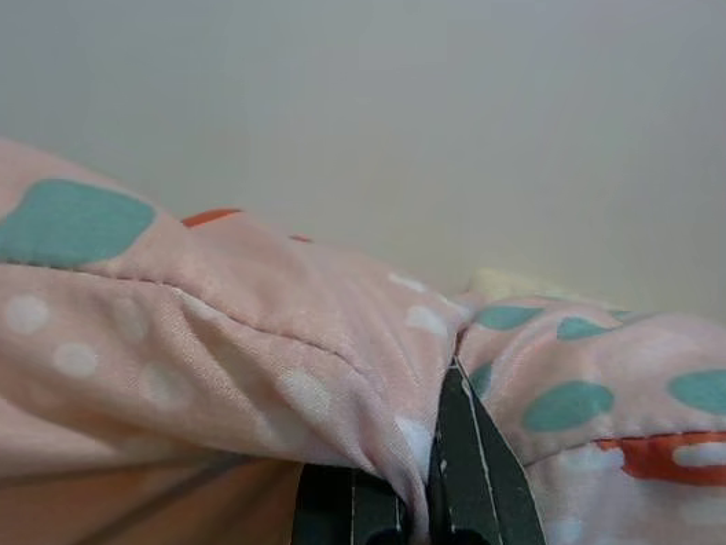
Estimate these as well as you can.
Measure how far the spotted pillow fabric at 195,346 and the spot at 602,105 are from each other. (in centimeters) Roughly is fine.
approx. 91 cm
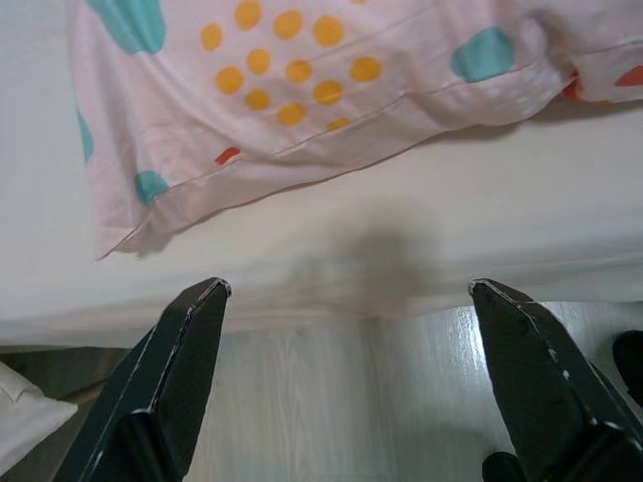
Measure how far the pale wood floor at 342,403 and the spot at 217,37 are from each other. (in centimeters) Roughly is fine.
approx. 74 cm
